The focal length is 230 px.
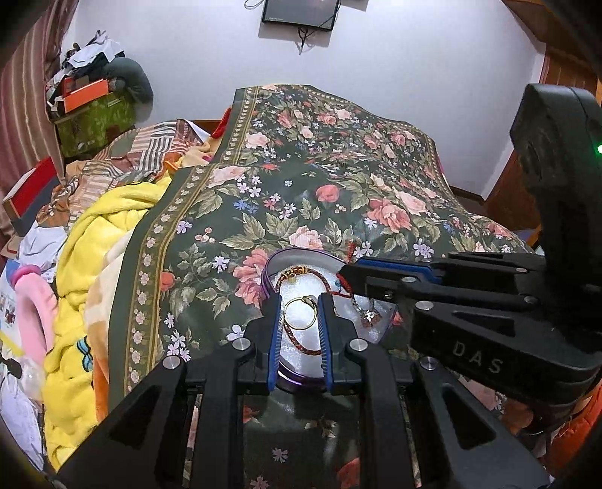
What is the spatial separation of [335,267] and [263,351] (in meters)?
0.113

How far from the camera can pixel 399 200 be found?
0.974ft

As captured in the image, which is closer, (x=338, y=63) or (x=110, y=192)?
(x=110, y=192)

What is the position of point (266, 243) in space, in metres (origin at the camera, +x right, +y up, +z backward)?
(-0.033, -0.001, -0.216)

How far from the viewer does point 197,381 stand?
60mm

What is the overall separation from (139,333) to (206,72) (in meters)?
1.499

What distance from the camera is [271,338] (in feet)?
0.272

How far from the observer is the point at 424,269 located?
0.117 meters

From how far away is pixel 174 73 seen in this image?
0.993m

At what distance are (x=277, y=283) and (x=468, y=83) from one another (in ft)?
6.487

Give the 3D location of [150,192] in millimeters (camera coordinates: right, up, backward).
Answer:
(-241, 80, -305)

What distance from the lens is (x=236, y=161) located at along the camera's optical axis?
41.9 cm

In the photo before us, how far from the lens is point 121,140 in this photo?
68.0 cm

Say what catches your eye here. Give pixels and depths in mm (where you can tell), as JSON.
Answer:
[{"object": "wooden door", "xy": [526, 195]}, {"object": "braided red-and-gold bracelet", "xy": [301, 344]}, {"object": "silver pendant", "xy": [367, 315], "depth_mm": 153}, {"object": "purple-rimmed tray", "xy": [268, 265], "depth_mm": 161}, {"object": "gold ring", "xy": [300, 318]}, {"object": "floral bedspread", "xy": [338, 180], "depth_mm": 287}]

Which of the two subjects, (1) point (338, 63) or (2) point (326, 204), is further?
(1) point (338, 63)

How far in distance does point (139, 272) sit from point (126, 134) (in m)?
0.940

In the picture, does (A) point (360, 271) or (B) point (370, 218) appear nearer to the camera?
(A) point (360, 271)

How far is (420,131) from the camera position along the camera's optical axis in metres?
0.753
